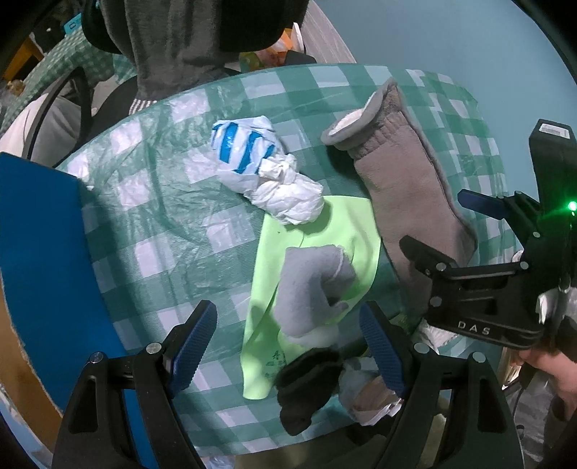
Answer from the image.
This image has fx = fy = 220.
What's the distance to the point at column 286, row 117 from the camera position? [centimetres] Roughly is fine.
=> ~17cm
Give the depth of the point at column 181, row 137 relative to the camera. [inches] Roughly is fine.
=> ~6in
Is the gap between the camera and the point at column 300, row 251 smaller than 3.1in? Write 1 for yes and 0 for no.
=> 0
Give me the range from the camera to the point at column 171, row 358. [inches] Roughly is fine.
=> ~3in
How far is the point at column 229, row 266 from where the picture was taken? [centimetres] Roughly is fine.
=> ~17cm
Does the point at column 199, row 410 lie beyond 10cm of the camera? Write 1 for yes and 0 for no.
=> 1
